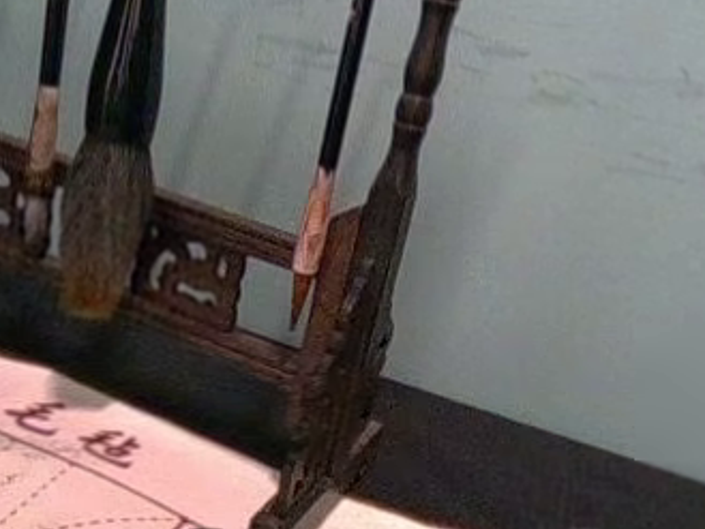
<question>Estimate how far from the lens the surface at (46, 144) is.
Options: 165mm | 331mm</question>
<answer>331mm</answer>
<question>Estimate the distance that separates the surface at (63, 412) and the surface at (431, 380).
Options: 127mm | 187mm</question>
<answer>187mm</answer>
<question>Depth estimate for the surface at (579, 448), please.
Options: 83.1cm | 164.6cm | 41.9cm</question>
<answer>41.9cm</answer>
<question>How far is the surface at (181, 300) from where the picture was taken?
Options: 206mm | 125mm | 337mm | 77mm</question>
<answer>337mm</answer>
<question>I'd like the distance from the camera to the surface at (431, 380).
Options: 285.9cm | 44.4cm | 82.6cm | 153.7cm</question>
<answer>44.4cm</answer>
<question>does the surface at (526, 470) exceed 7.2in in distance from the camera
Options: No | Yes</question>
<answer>Yes</answer>
